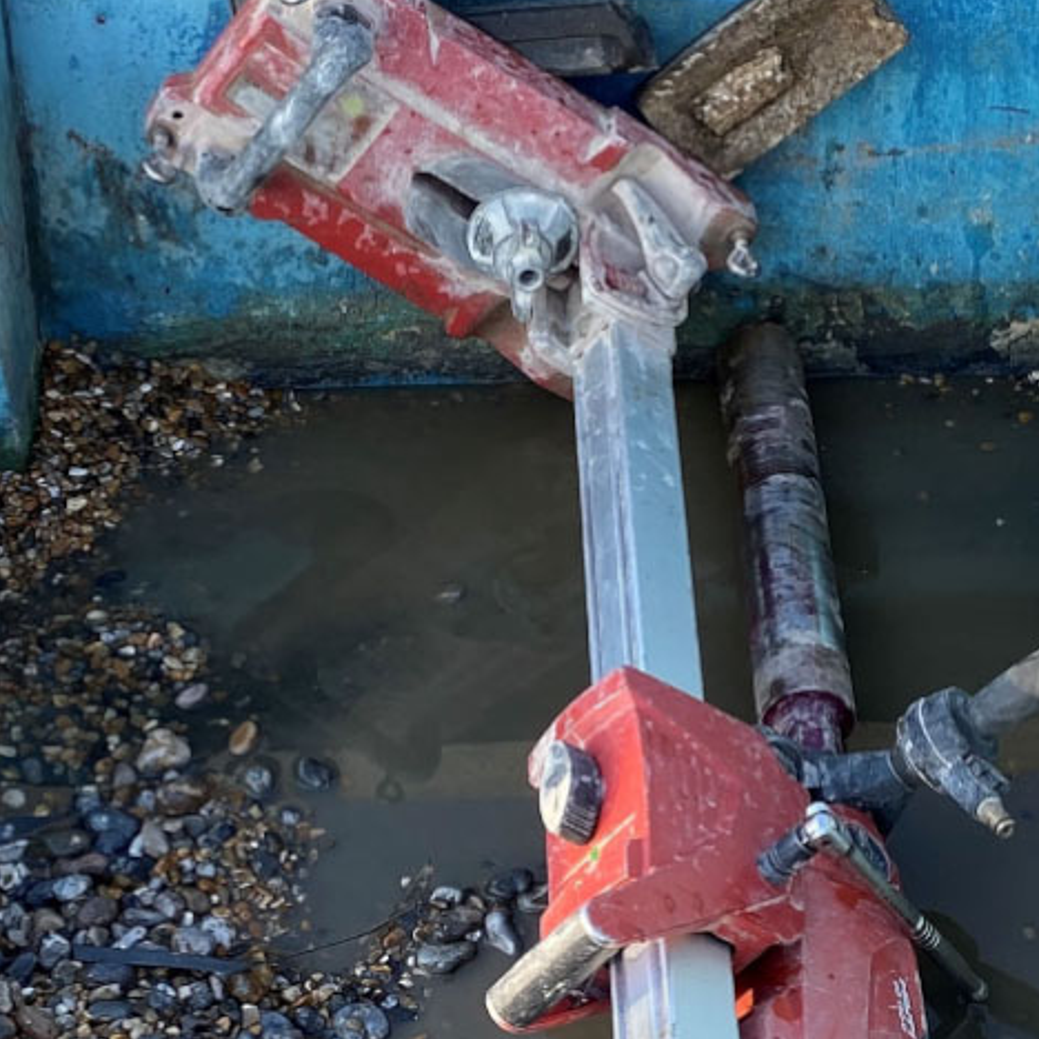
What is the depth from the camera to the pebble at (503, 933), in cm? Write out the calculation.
Edges: (494, 908), (513, 958)
Physical size across the view ≈ 9.7 cm
Size in pixels = √((513 − 494)² + (958 − 908)²) = 53 px
Focal length ≈ 1770 px
Depth = focal length × physical size / size in pixels = 1770 × 9.7 / 53 = 323.9 cm
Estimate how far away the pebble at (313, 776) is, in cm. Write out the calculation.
Edges: (293, 773), (338, 773)
Physical size across the view ≈ 8.7 cm
Size in pixels = 338 − 293 = 45 px
Depth = focal length × physical size / size in pixels = 1770 × 8.7 / 45 = 342.2 cm
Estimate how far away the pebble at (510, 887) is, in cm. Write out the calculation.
Edges: (483, 887), (537, 887)
Physical size across the view ≈ 10.0 cm
Size in pixels = 537 − 483 = 54 px
Depth = focal length × physical size / size in pixels = 1770 × 10.0 / 54 = 327.8 cm
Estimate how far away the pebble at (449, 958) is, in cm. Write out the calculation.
Edges: (413, 959), (475, 955)
Physical size across the view ≈ 11.0 cm
Size in pixels = √((475 − 413)² + (959 − 955)²) = 62 px
Depth = focal length × physical size / size in pixels = 1770 × 11.0 / 62 = 314.0 cm
